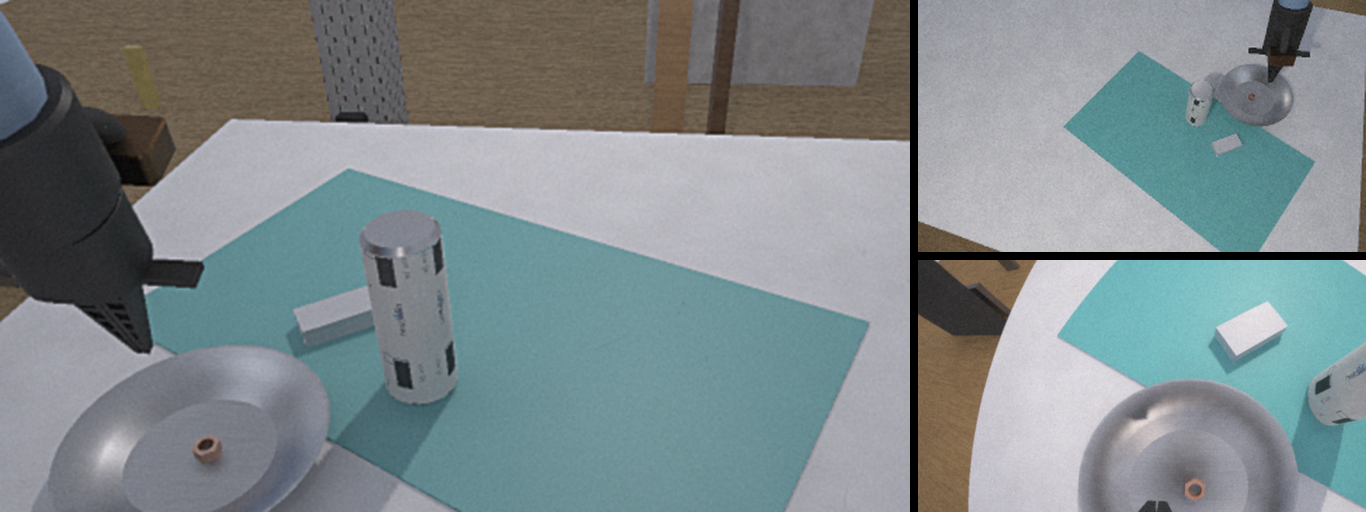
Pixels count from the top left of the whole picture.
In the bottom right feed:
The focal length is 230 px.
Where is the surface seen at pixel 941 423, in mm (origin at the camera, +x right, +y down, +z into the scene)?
(-1771, 311, 1489)

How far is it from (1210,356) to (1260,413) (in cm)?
7.1

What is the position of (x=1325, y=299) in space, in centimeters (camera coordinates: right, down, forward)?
(21.2, -10.4, 19.9)

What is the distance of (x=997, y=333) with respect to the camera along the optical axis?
1519mm

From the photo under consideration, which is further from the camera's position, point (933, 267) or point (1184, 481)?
point (933, 267)

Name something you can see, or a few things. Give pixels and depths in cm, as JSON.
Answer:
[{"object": "nut", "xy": [1199, 493], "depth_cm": 16.8}, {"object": "plate", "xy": [1184, 449], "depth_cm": 18.7}, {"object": "block", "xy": [1249, 331], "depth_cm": 19.0}]

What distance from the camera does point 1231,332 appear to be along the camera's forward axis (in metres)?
0.193

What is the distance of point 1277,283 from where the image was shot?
0.216m

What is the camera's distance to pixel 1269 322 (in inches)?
7.43

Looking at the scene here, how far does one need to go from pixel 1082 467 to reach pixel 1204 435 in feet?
0.347

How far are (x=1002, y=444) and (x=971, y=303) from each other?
138.5cm

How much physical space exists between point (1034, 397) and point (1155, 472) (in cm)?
15.2

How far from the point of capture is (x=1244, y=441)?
174mm

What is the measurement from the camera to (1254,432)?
17.0cm

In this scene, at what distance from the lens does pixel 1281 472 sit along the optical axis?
154 mm

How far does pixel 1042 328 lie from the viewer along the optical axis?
10.25 inches

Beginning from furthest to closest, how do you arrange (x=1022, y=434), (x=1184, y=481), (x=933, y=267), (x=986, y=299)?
(x=986, y=299), (x=933, y=267), (x=1022, y=434), (x=1184, y=481)
